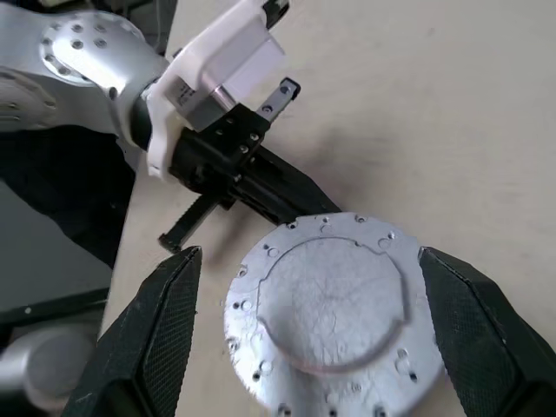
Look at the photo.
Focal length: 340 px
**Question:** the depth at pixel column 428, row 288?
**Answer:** Approx. 9.7 cm.

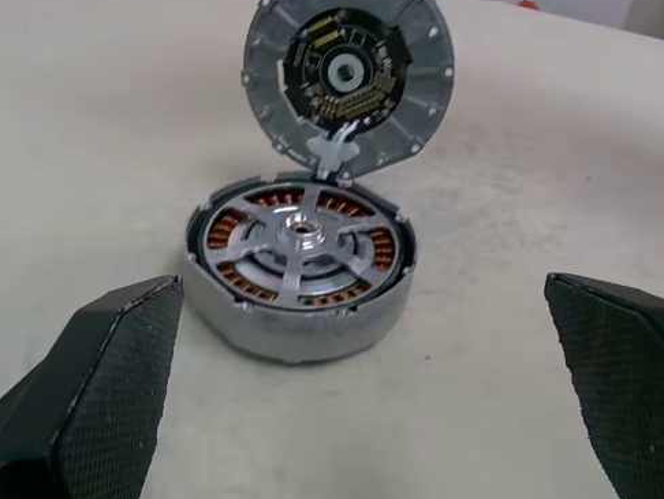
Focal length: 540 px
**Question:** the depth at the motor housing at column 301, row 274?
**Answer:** Approx. 20.4 cm.

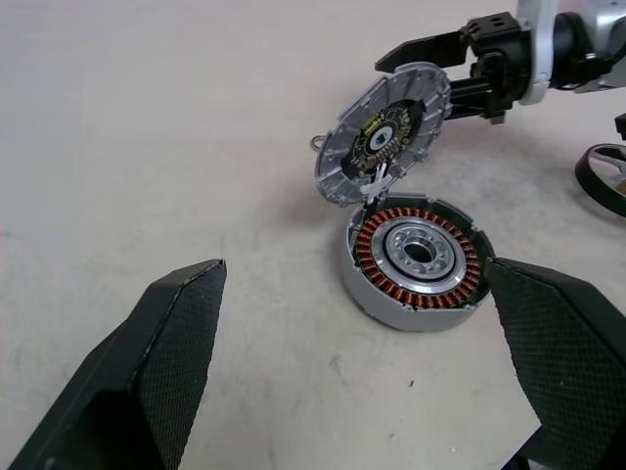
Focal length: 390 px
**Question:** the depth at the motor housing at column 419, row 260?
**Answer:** Approx. 23.7 cm.

